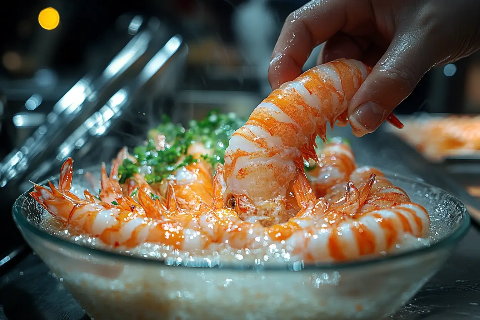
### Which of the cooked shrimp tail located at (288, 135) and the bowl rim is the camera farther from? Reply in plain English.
That's the cooked shrimp tail.

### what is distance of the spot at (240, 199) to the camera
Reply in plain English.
Roughly 0.388 m.

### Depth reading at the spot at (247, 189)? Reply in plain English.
I'd estimate 0.391 m.

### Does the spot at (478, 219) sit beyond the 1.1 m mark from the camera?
no

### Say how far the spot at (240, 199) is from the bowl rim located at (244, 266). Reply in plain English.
0.102 m or so.

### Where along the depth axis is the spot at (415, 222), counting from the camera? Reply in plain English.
It's roughly 0.345 m from the lens.

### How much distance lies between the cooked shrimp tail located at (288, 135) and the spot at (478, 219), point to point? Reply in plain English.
Looks like 0.180 m.

